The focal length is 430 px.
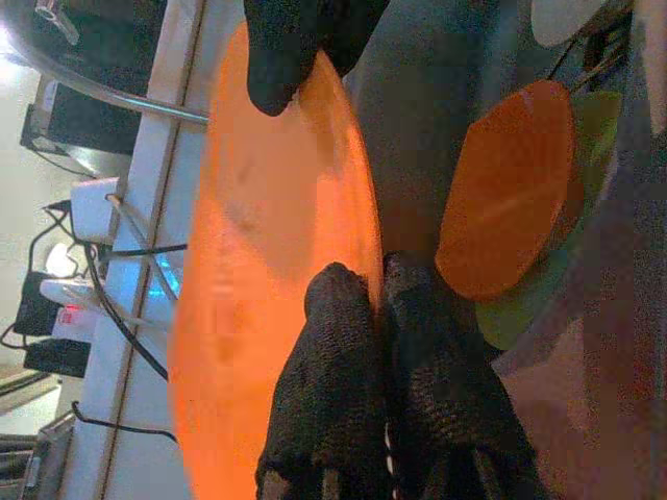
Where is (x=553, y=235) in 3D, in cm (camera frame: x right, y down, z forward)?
(16.6, -1.6, 32.2)

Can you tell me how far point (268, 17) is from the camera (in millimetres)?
123

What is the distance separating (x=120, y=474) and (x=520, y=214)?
1.649 feet

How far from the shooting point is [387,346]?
7.3cm

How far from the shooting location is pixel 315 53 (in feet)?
0.423

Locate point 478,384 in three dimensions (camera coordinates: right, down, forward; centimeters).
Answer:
(2.1, 1.9, 6.2)

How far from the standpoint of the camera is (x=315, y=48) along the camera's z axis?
0.127 metres

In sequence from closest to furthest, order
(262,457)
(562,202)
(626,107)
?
(262,457) < (626,107) < (562,202)

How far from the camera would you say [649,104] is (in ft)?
0.334

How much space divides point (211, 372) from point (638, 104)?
0.658 feet

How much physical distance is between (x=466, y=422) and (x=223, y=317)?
174 millimetres

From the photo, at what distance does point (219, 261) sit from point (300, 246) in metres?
0.091

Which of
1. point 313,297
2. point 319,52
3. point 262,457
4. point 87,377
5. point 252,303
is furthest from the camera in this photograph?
point 87,377

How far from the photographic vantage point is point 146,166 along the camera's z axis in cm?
50.0

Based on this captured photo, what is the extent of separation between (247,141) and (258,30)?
0.080 metres

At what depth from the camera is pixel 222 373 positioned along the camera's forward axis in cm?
20.0

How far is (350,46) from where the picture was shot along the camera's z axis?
138 millimetres

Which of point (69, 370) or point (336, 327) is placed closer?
point (336, 327)

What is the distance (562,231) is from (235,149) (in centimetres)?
25.4

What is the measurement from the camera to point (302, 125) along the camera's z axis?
15.1 cm

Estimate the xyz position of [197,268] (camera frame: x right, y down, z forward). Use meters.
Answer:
(-0.084, 0.007, 0.252)

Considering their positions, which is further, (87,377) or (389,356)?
(87,377)

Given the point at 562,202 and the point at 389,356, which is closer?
the point at 389,356
